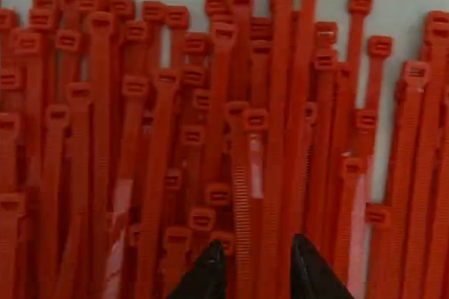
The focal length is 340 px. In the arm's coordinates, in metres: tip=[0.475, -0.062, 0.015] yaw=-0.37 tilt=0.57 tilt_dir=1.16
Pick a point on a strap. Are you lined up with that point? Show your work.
Strap: at (438, 31)
Where the gripper would land: (257, 237)
Error right in the picture ≈ 0.071 m
Error up in the picture ≈ 0.077 m
Picture right, in the arm's axes = (cos(yaw), sin(yaw)) = (cos(-0.37), sin(-0.37)) = (0.932, -0.362)
Picture up, in the arm's axes = (-sin(yaw), cos(yaw)) = (0.362, 0.932)
Move = error right × picture right + error up × picture up = 0.071 × (0.932, -0.362) + 0.077 × (0.362, 0.932) = (0.094, 0.046) m
New position = tip + move = (0.475, -0.062) + (0.094, 0.046) = (0.569, -0.016) m
Length of the move = √(0.094² + 0.046²) = 0.105 m
Lined up (within 0.02 m)? 0.105 ≥ 0.02, so no
